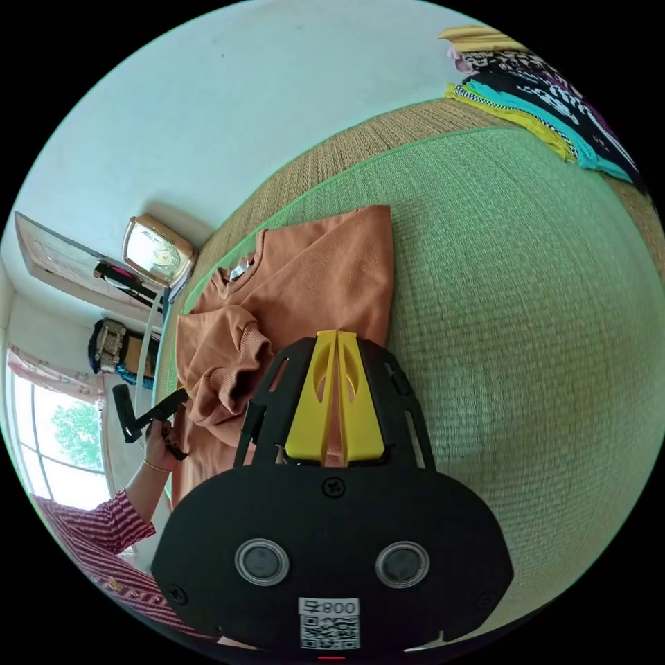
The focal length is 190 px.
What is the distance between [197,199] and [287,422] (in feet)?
2.60

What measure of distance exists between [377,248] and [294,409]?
155 mm

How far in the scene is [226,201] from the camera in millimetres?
505

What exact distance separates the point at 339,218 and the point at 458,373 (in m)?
0.21

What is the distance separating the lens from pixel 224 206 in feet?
1.71

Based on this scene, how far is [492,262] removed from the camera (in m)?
0.12

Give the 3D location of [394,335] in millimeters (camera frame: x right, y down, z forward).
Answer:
(49, -2, 158)

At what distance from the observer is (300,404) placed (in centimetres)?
7.4

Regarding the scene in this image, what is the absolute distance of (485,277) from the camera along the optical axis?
0.12 m

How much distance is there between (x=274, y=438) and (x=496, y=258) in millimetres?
196

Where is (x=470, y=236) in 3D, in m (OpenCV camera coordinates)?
(0.123, -0.092, 0.136)

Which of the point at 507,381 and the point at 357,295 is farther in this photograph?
the point at 357,295

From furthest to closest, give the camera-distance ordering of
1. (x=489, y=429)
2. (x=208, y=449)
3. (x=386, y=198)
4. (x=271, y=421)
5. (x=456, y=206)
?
(x=208, y=449), (x=386, y=198), (x=456, y=206), (x=489, y=429), (x=271, y=421)

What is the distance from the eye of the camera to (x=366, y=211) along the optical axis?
17.1 cm

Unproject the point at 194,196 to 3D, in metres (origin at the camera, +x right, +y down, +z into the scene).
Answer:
(-0.481, -0.483, 0.449)

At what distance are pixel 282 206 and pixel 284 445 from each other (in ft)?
1.42

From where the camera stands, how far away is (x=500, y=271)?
0.12m

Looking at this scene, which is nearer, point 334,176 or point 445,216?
point 445,216

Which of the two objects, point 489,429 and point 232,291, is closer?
point 489,429

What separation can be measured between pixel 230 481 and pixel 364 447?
1.78 inches

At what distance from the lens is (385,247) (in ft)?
0.54

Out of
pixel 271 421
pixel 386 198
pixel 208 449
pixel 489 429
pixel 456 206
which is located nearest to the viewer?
pixel 271 421

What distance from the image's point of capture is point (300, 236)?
24.5cm
